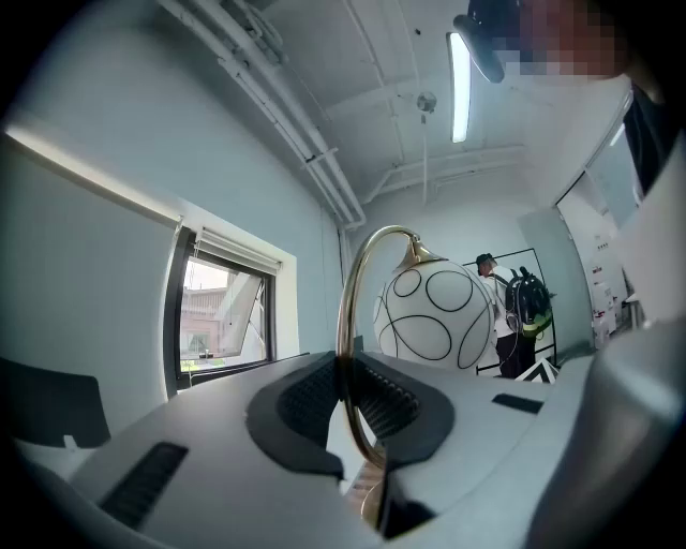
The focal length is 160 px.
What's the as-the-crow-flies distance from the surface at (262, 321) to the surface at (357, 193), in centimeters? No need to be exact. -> 227
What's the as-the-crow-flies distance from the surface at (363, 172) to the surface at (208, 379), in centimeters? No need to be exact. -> 297
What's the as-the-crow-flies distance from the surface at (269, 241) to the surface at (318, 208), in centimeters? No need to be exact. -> 112
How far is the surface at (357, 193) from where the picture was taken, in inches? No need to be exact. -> 96
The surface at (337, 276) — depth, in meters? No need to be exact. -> 2.12
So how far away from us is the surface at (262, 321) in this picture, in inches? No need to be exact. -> 49
